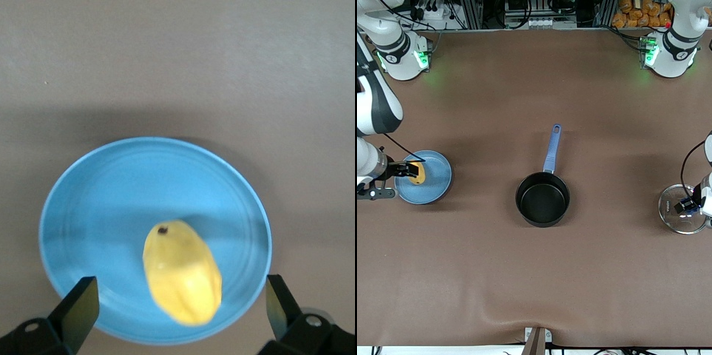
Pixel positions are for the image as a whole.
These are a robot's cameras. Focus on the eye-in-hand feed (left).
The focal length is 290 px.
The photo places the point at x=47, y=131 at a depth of 9.9 in.
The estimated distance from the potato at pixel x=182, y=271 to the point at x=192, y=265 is 0.3 in.
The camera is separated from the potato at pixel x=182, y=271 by 8.3 in.
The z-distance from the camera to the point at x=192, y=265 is 8.4 in.
